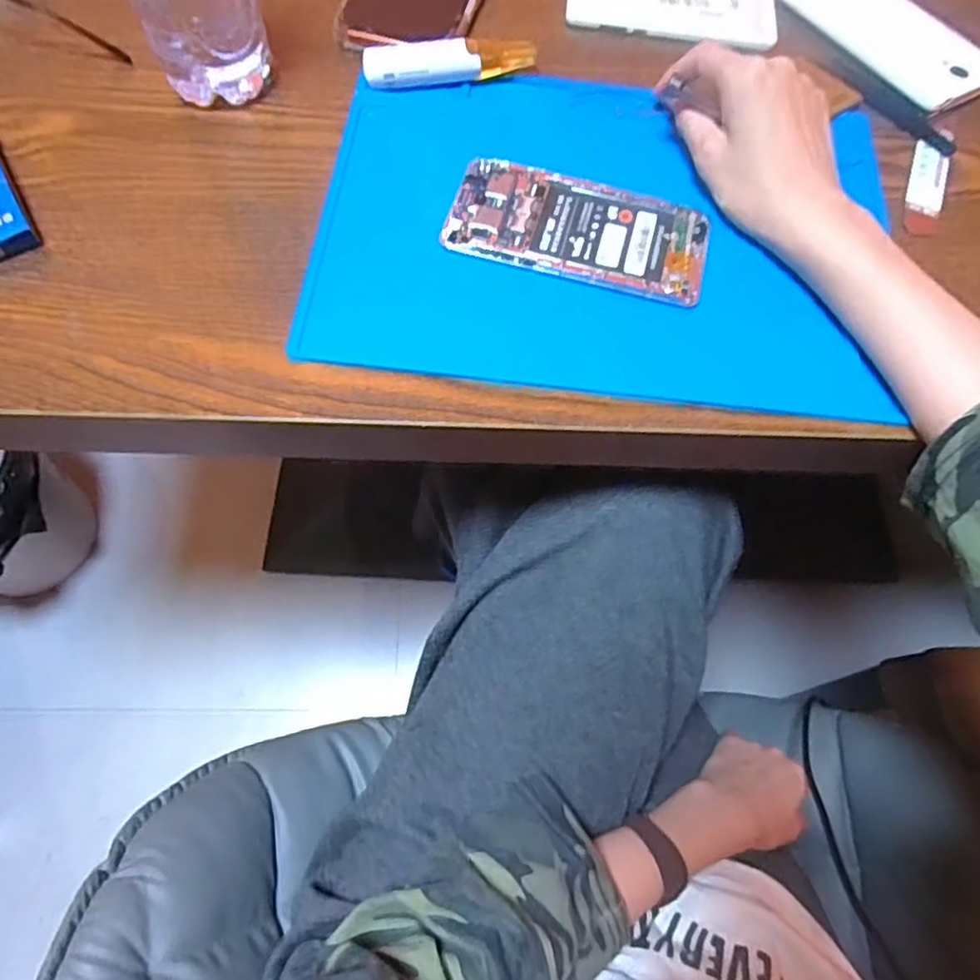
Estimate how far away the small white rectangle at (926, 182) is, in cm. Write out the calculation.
Edges: (931, 145), (914, 235)
Real span parallel to the image plane ≈ 5.6 cm
Span in pixels = √((931 − 914)² + (235 − 145)²) = 92 px
Focal length ≈ 660 px
Depth = focal length × real span ÷ span in pixels = 660 × 5.6 ÷ 92 = 40.2 cm
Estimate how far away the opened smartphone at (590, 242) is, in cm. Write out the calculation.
Edges: (453, 200), (705, 260)
Real span parallel to the image plane ≈ 14.4 cm
Span in pixels = √((705 − 453)² + (260 − 200)²) = 259 px
Depth = focal length × real span ÷ span in pixels = 660 × 14.4 ÷ 259 = 36.7 cm
